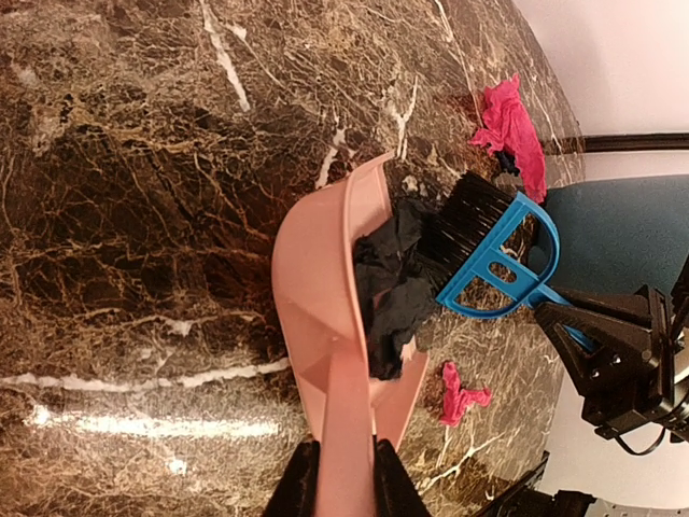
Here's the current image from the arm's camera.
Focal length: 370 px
**I need to know which of the spot at x=156, y=350 and the spot at x=366, y=404 is farther from the camera.**
the spot at x=156, y=350

**What's the z-distance of the spot at x=394, y=242 from the camera?**
approx. 0.187 m

**How far is the spot at x=657, y=299 from where the picture was taken?**
approx. 0.191 m

**How far from the camera would you say the spot at x=318, y=71 is?**
approx. 0.183 m

**How long would a straight line from the spot at x=366, y=404 to the spot at x=156, y=350 be?**
approx. 0.091 m

